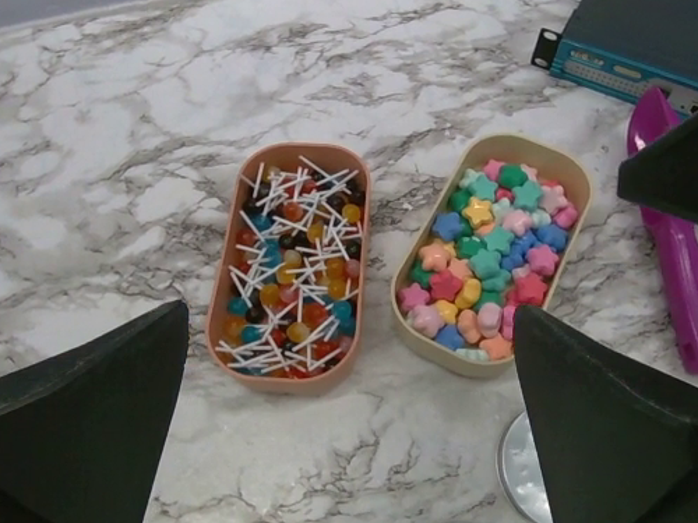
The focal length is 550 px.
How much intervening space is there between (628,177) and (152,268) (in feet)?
1.196

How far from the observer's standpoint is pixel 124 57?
548 mm

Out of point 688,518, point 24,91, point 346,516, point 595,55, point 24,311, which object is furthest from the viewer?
point 24,91

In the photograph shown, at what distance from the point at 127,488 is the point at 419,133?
0.419m

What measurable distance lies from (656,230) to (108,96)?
49.7 cm

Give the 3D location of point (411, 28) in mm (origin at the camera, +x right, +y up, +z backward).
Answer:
(64, 238, -550)

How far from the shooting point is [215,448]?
0.373m

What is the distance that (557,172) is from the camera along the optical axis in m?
0.430

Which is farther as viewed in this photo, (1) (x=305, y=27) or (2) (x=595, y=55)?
(1) (x=305, y=27)

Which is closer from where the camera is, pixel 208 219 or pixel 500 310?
pixel 500 310

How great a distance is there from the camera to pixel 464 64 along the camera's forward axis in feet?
1.714

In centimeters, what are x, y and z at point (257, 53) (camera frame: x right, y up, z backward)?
(-9.1, 20.7, -54.2)

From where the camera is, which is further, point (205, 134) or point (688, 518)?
point (205, 134)

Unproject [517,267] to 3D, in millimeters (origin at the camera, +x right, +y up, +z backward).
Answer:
(125, -4, -400)

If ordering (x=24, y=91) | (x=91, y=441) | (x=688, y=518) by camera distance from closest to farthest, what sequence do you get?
(x=688, y=518) → (x=91, y=441) → (x=24, y=91)

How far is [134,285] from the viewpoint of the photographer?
1.416ft

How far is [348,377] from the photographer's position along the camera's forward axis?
38.9 cm

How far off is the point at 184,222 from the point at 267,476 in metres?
0.212

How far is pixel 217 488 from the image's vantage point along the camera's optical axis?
0.361 m

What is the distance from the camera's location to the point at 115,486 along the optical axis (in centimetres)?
11.1

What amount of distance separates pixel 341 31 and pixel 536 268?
324 millimetres

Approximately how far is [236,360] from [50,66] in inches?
14.95

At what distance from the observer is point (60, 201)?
471mm
